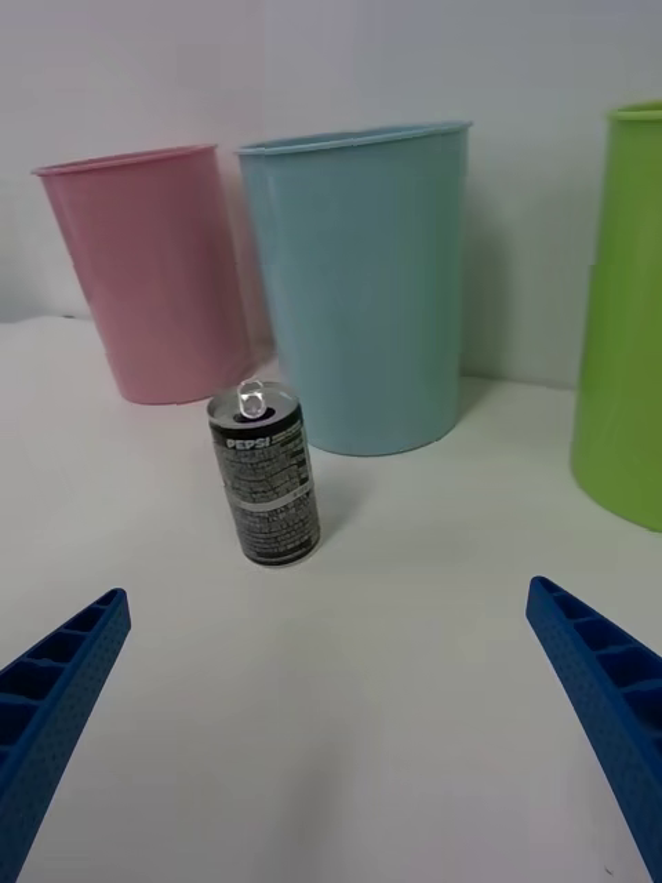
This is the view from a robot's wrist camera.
true width of the can at x=266, y=475:
51 millimetres
further back: the can at x=266, y=475 or the pink bin at x=152, y=278:
the pink bin
the light blue bin at x=360, y=290 distance from viewpoint:
360 millimetres
longest side of the can at x=266, y=475:
114 millimetres
